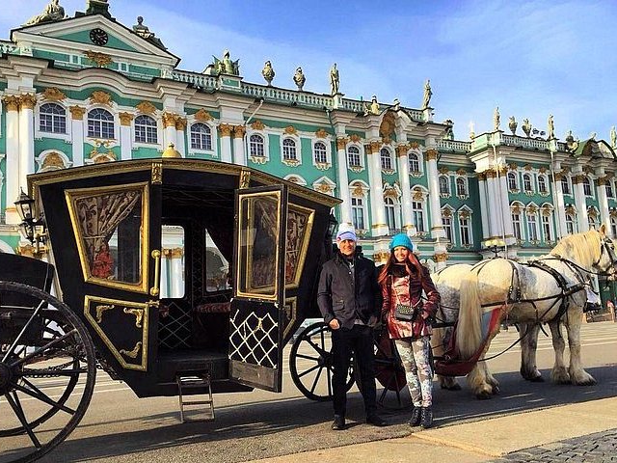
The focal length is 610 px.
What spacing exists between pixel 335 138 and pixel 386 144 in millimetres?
3232

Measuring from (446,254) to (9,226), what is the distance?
22379 mm

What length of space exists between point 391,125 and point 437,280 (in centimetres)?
2646

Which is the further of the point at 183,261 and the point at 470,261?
the point at 470,261

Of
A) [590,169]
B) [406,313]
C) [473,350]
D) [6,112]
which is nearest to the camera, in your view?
[406,313]

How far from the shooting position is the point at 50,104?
2501cm

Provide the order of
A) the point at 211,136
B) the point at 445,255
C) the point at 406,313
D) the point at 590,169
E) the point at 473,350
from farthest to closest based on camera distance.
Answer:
the point at 590,169
the point at 445,255
the point at 211,136
the point at 473,350
the point at 406,313

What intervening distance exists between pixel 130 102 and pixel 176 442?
22.9m

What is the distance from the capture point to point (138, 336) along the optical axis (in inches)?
225

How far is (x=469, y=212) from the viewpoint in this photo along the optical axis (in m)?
40.0

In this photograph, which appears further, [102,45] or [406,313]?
[102,45]

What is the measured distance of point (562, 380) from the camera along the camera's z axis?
349 inches

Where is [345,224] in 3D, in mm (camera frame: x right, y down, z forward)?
(410, -80, 6774)

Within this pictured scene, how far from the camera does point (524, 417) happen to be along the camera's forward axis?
630 centimetres

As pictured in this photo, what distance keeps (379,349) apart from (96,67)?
22.2 m

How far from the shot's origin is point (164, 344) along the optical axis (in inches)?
309

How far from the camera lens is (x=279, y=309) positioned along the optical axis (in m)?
5.93

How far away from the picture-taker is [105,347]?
5583 mm

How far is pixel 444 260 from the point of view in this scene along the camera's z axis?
34731mm

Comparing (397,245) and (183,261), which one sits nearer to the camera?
(397,245)

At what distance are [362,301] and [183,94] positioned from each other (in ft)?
75.5

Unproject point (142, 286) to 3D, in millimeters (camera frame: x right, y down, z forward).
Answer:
(-1571, 523, 5783)

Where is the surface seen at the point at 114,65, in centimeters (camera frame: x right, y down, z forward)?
(-842, -721, 2655)
